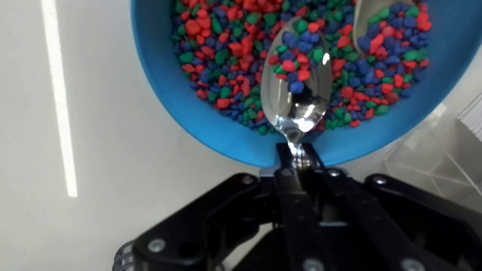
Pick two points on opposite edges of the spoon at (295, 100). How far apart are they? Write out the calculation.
True size ≈ 4.0 cm
Endpoints: (260, 97), (328, 103)
Apparent size = √((328 - 260)² + (103 - 97)²) = 68 px
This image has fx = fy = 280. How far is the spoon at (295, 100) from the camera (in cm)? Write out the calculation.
Distance from the camera = focal length · true size / apparent size = 280 · 4.0 / 68 = 16.5 cm
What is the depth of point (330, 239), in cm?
8.9
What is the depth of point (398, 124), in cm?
17.5
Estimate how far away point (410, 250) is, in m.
0.073
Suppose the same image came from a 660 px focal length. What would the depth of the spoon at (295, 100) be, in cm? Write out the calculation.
Distance from the camera = focal length · true size / apparent size = 660 · 4.0 / 68 = 38.8 cm
